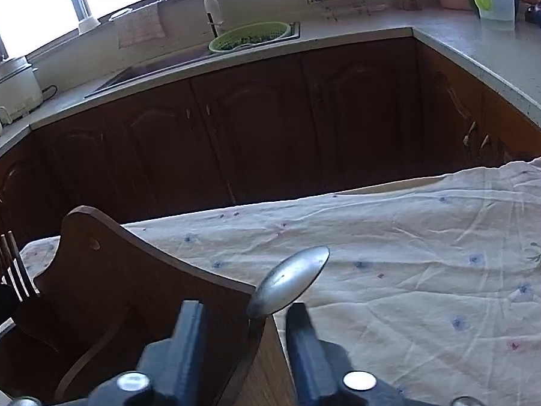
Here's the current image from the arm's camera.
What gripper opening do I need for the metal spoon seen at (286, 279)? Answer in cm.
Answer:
1.3 cm.
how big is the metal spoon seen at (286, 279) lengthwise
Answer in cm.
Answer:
3.5 cm.
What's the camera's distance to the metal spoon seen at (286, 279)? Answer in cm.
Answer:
11.9 cm.
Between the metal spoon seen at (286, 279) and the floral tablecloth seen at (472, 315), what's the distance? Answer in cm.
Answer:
21.3 cm.
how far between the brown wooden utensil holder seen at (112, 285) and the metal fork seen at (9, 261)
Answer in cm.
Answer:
7.0 cm.
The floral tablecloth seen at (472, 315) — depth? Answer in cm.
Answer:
24.0 cm.
